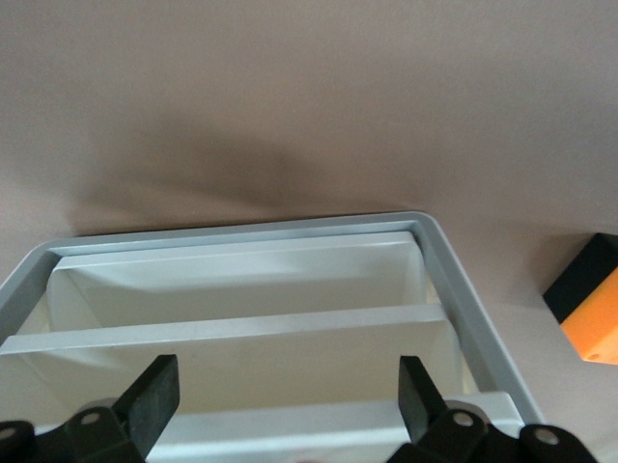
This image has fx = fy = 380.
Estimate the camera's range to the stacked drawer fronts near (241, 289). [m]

Around 0.289 meters.

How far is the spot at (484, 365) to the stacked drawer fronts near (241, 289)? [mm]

I get 178 millimeters.

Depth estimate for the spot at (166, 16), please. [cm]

Somewhere near 19.1 centimeters.

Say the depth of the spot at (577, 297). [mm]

Looks like 295 millimeters.

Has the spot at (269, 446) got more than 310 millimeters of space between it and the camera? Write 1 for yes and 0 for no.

0

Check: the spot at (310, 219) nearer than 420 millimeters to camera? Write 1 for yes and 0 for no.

1

